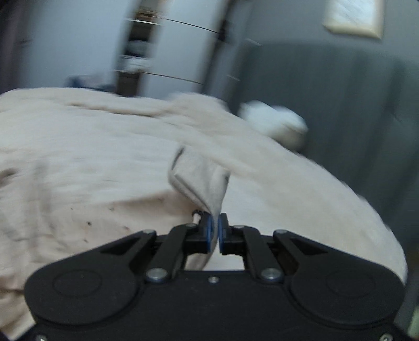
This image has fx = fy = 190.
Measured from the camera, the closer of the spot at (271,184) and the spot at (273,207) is the spot at (273,207).
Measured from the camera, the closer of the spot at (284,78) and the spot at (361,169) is the spot at (361,169).
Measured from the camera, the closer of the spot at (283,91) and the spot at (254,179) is the spot at (254,179).
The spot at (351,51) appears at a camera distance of 61 centimetres.
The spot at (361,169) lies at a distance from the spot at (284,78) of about 72 centimetres.
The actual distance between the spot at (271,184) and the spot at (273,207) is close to 9 centimetres.
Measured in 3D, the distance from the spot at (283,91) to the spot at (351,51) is 49 centimetres.
